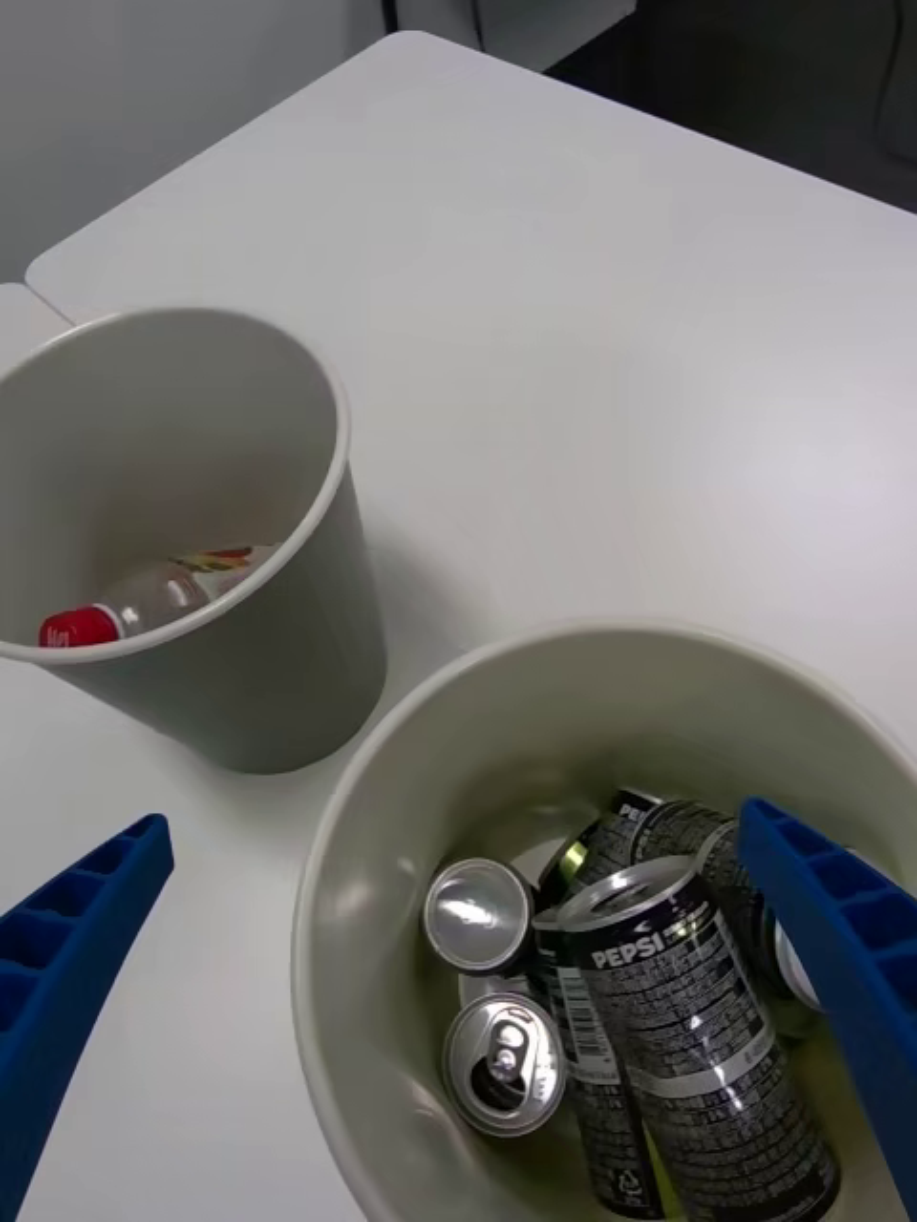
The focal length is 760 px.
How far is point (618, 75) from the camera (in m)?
2.17
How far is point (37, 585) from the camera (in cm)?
39.4
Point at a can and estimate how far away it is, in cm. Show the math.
Location: (660, 961)
Edge pixels: (633, 1085), (768, 1023)
Apparent size = sqrt((768 - 633)^2 + (1085 - 1023)^2) = 149 px
True size: about 5.0 cm
Distance = focal length * true size / apparent size = 760 * 5.0 / 149 = 25.5 cm
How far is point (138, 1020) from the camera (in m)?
0.43
